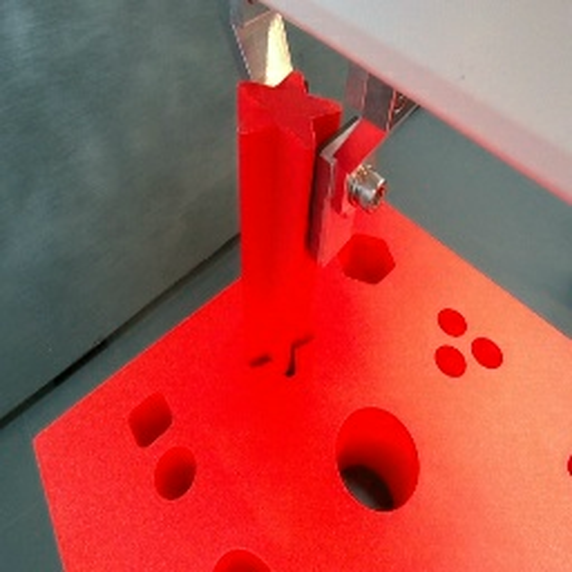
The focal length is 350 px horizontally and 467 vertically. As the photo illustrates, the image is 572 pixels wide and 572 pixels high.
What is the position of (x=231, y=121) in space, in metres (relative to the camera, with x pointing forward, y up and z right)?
(0.305, 0.109, -0.042)

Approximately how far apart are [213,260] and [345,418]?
0.172m

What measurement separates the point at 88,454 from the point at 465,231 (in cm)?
30.6

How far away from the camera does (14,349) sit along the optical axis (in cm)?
22.7

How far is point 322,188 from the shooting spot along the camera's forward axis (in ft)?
0.384

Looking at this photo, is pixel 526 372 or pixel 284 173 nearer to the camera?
pixel 284 173

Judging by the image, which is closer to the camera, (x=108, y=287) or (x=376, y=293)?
(x=376, y=293)

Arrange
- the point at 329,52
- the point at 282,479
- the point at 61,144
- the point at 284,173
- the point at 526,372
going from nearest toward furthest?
1. the point at 284,173
2. the point at 282,479
3. the point at 526,372
4. the point at 61,144
5. the point at 329,52

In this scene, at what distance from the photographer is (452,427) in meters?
0.160

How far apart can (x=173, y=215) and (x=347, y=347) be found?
16.7 centimetres

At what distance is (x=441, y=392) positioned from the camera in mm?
170

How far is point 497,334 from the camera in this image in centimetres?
18.6

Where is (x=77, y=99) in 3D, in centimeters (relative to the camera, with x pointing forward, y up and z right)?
(24.9, 10.2, -14.5)

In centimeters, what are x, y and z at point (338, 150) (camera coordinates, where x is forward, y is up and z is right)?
(10.9, 3.2, 1.8)

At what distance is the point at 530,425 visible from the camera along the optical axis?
159mm

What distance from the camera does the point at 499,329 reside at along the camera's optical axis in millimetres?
187

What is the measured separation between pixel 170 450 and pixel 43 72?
217 mm

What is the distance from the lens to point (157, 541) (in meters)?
0.141

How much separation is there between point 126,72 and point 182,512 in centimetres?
24.1

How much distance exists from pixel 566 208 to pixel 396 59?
1.097 feet

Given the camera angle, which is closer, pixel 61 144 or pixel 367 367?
pixel 367 367

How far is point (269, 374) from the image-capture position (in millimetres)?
179

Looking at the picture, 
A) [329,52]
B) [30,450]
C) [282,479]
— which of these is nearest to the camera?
[282,479]
